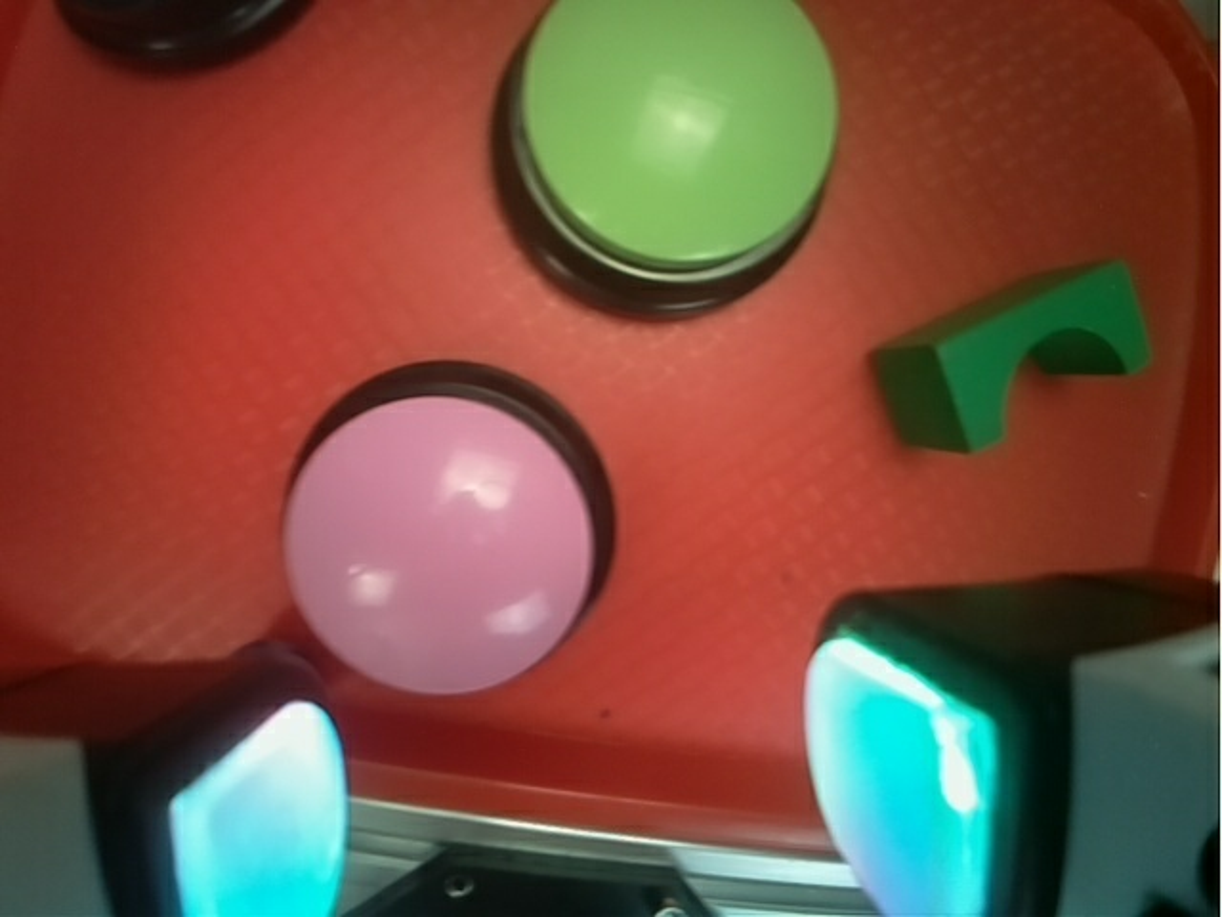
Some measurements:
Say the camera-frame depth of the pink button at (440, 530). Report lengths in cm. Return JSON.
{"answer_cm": 14.2}

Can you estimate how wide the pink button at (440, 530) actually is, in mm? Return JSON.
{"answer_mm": 71}

